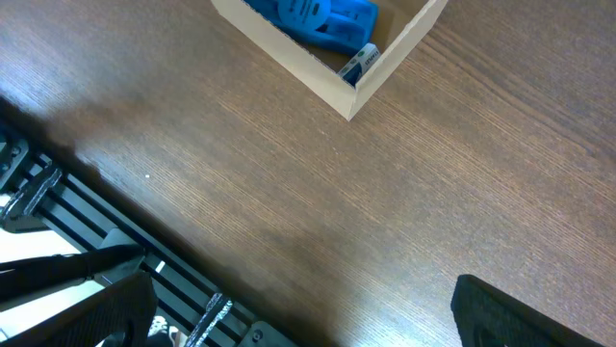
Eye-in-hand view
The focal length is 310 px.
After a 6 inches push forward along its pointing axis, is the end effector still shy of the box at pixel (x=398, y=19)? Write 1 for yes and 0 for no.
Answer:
1
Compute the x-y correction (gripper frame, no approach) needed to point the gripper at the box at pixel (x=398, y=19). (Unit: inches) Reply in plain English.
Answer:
3.9 inches right and 3.2 inches up to line up with the box at pixel (x=398, y=19).
